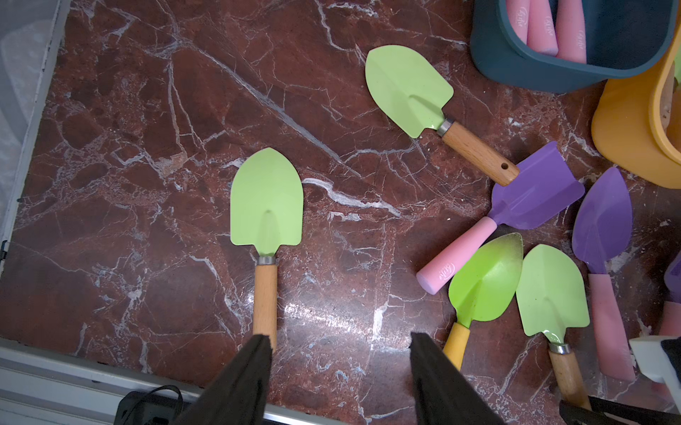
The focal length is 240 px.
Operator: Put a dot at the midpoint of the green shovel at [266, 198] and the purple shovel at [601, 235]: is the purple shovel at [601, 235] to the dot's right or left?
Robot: right
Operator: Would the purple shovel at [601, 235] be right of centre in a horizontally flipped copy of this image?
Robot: no
